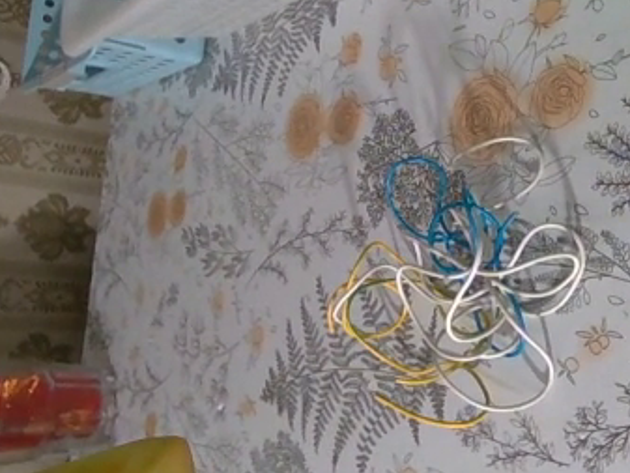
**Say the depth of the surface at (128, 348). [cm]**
About 63.1 centimeters

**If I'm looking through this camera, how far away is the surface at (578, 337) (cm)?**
About 26.1 centimeters

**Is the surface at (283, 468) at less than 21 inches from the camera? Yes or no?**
Yes

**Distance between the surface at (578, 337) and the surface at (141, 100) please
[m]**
About 0.502 meters

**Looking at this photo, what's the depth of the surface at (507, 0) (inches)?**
About 12.0 inches

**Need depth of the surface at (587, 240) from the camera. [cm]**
About 26.1 centimeters

